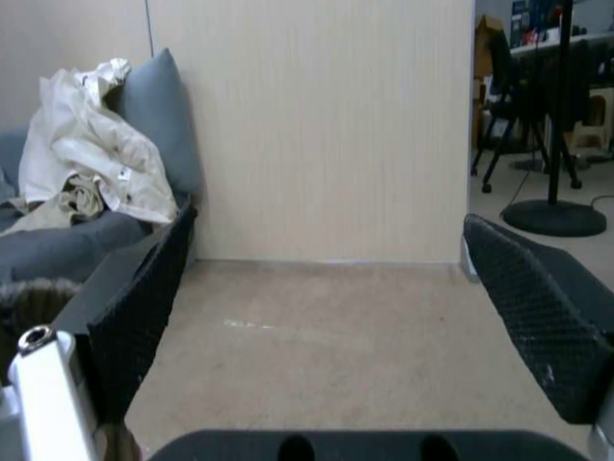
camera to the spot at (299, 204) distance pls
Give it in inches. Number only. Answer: 53.1
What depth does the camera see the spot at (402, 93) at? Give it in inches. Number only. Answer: 45.9
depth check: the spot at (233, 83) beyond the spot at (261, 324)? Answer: Yep
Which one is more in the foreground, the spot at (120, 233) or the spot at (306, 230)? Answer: spot at (120, 233)
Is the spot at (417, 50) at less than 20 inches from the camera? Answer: Nope
